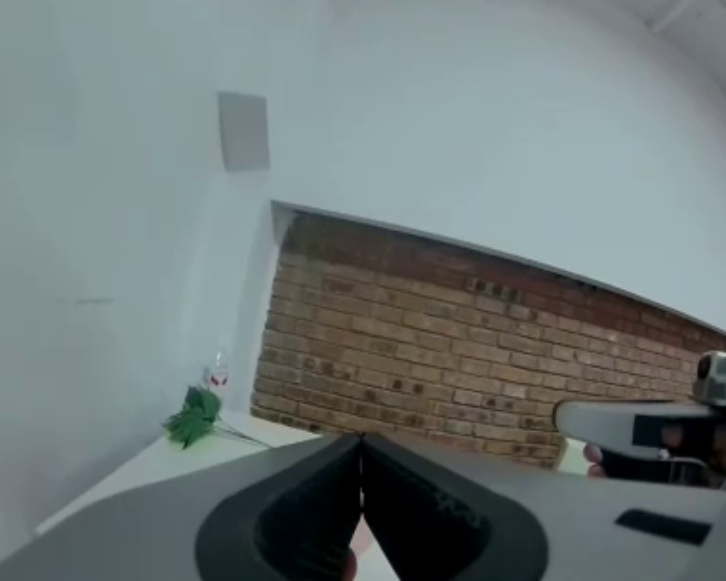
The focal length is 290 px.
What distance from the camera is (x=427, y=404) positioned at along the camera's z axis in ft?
3.33

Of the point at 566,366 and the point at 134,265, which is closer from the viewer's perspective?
the point at 134,265

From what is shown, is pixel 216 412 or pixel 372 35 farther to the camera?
pixel 372 35

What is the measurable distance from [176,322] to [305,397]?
1.719 ft

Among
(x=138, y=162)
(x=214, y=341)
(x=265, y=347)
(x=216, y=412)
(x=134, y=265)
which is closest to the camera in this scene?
(x=138, y=162)

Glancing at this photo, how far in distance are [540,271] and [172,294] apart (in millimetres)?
1263

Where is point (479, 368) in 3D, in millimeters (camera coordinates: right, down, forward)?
(440, 294, 1021)

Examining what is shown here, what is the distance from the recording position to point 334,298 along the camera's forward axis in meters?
1.02

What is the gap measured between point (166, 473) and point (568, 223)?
134.5 centimetres

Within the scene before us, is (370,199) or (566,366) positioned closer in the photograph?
(370,199)

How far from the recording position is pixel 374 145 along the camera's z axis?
862 mm

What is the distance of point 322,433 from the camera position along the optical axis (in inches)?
39.62

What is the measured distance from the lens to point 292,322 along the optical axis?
1016mm

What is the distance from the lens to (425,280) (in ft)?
3.37

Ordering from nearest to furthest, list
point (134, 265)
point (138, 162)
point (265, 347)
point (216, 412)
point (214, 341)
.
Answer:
1. point (138, 162)
2. point (134, 265)
3. point (216, 412)
4. point (214, 341)
5. point (265, 347)

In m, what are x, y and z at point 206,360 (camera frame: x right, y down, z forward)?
(-0.430, 0.193, 0.719)

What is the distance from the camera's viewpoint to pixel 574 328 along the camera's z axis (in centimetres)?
103.4

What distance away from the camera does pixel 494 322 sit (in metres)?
1.03

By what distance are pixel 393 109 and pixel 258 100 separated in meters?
0.44

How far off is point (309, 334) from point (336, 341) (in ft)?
0.33

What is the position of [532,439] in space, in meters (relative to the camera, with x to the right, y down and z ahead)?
(0.710, 0.617, 1.017)

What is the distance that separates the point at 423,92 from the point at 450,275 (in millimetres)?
652

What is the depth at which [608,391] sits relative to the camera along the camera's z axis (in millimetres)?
1029
